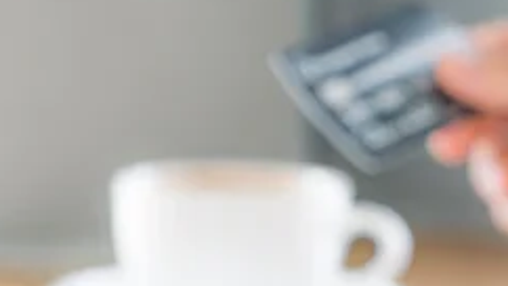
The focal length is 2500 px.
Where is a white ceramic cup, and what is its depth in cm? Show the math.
Position in the image: (248, 238)
Edges: (114, 234), (412, 247)
Size in pixels = √((412 − 114)² + (247 − 234)²) = 298 px
Physical size ≈ 11.8 cm
Distance from the camera = focal length × physical size / size in pixels = 2500 × 11.8 / 298 = 99.0 cm
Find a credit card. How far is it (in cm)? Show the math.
Position in the image: (376, 85)
Edges: (301, 108), (467, 51)
Size in pixels = √((467 − 301)² + (108 − 51)²) = 176 px
Physical size ≈ 7.2 cm
Distance from the camera = focal length × physical size / size in pixels = 2500 × 7.2 / 176 = 102.3 cm
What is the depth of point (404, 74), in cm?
102.9
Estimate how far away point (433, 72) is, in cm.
103.1
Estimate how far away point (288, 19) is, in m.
1.167
